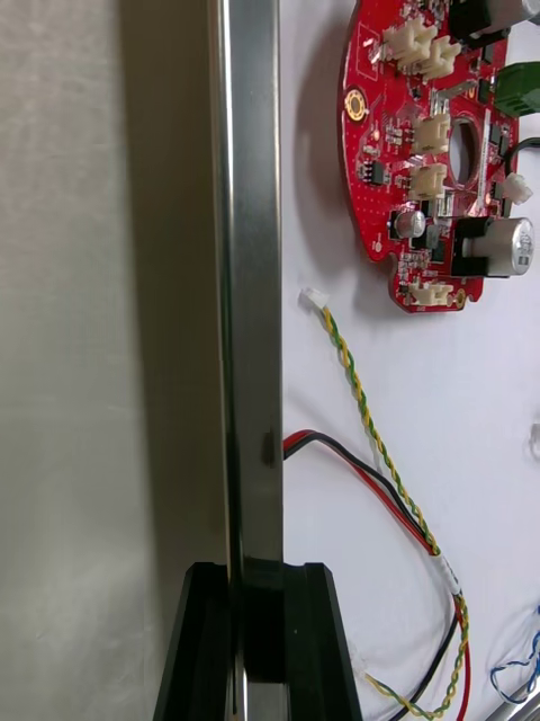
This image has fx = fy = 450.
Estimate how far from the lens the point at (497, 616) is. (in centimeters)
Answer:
The depth is 24.1 cm.
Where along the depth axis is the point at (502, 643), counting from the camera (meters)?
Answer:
The depth is 0.252 m.
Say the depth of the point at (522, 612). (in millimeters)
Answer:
The point at (522, 612) sits about 259 mm away.
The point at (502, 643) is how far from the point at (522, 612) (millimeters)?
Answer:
Straight line: 22 mm.
